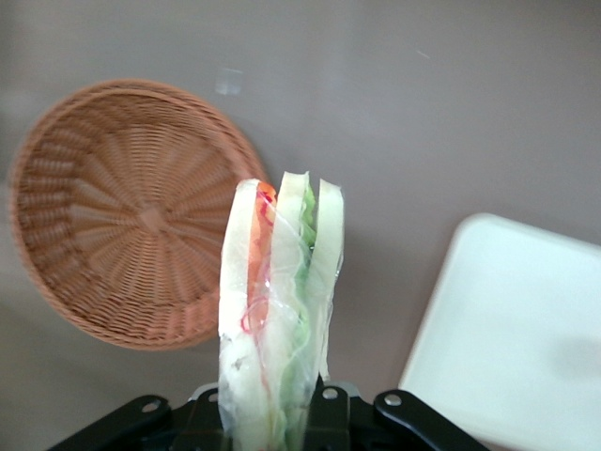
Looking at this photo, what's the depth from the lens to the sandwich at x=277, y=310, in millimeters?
122 millimeters.
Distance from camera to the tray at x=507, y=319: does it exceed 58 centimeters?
No.
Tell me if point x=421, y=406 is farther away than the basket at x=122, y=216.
No.
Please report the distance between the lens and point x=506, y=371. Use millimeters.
447 millimeters.
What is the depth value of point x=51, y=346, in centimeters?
48.3 centimeters.
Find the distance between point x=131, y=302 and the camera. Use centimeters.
45.0 centimeters.
